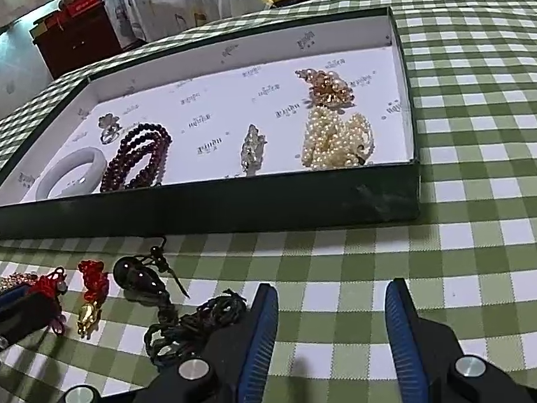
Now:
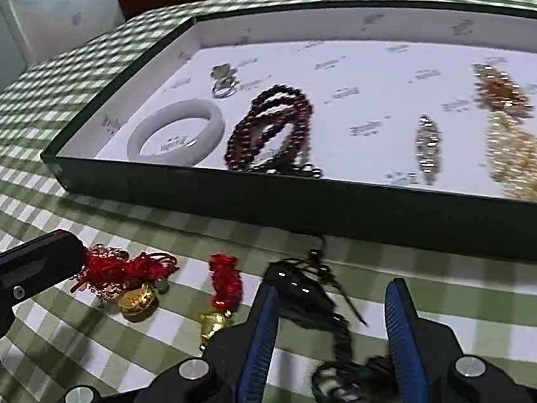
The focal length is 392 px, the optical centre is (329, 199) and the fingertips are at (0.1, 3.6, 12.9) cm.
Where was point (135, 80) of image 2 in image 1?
[42, 139]
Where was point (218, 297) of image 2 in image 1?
[88, 292]
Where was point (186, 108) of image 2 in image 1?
[80, 157]
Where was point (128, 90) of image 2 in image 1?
[37, 149]
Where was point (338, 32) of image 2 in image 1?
[203, 68]
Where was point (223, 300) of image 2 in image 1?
[91, 293]
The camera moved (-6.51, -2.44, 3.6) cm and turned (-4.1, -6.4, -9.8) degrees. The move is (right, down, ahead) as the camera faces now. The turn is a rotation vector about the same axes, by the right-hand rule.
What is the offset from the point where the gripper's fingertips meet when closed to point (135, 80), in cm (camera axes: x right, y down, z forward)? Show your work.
Match in image 1: (42, 139)
Lens distortion: too large to triangulate
Estimated depth ≈ 28.1 cm
Right of the camera ≈ -15.8 cm
Down from the camera ≈ -9.7 cm
Offset = (right, down, depth) - fingertips = (-15.8, -9.7, 28.1) - (0.1, 3.6, 12.9) = (-15.9, -13.3, 15.2) cm
If I closed now, would that point be between the fingertips? no
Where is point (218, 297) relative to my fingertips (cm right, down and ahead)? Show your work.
Match in image 1: (88, 292)
Lens distortion: too large to triangulate
Estimated depth ≈ 15.1 cm
Right of the camera ≈ -4.5 cm
Down from the camera ≈ 4.0 cm
Offset = (right, down, depth) - fingertips = (-4.5, 4.0, 15.1) - (0.1, 3.6, 12.9) = (-4.6, 0.4, 2.2) cm
If I closed now, would that point be between the fingertips? no
